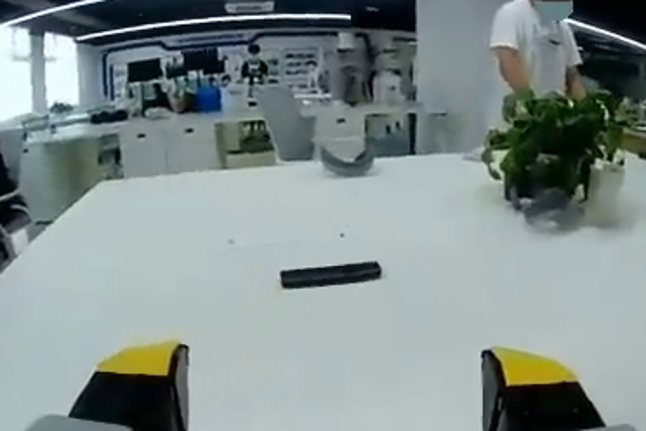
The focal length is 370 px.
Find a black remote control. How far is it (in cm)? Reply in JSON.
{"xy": [330, 275], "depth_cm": 52.4}
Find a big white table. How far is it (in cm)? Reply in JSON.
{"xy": [424, 329], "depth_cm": 40.8}
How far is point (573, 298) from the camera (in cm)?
42.6
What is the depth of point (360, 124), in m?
2.891
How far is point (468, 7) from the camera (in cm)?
271.7
